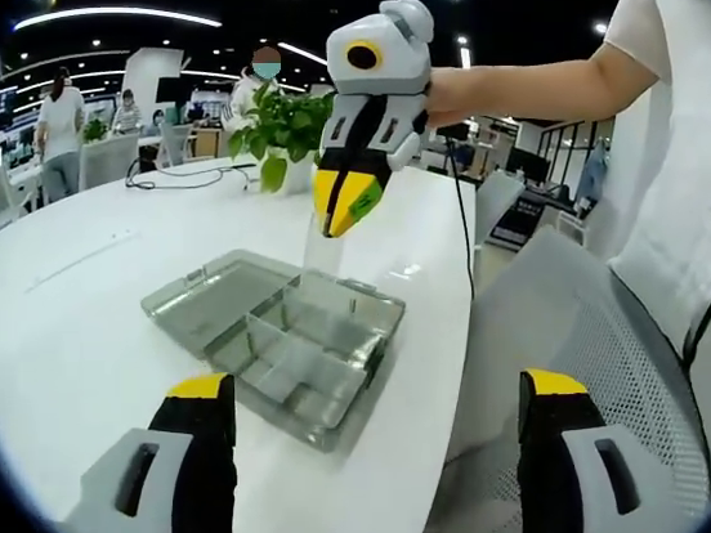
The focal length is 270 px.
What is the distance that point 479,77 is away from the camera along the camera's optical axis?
0.205 m

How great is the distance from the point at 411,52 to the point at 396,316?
0.233m

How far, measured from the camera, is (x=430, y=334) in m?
0.307

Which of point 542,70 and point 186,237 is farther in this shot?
point 186,237

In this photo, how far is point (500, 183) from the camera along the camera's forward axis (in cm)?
114.7

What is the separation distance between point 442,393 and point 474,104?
28.9 centimetres

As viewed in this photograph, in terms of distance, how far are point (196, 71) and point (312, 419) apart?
6.273 metres

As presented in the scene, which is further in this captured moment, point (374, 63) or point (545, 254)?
point (545, 254)

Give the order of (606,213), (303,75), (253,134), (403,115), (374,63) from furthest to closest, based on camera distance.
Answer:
(303,75), (606,213), (253,134), (403,115), (374,63)

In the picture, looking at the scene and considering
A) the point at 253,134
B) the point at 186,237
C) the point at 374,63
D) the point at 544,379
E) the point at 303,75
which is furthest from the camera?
the point at 303,75

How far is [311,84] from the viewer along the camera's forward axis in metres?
4.706

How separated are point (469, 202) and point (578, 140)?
4782 millimetres

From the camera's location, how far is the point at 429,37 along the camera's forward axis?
0.485ft

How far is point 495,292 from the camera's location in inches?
13.55

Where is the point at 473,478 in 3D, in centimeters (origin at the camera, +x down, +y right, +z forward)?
(16.9, 8.9, 15.1)

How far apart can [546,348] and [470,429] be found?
0.338ft

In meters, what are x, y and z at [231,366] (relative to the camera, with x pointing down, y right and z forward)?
(0.087, -0.109, 0.209)

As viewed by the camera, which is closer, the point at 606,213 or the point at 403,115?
the point at 403,115

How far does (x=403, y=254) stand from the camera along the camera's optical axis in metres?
0.494

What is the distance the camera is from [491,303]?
1.104 ft

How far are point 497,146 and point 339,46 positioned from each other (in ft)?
18.645

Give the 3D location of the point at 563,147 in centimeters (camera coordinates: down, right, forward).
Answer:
(-229.8, 399.2, 373.5)

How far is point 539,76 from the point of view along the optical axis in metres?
0.190
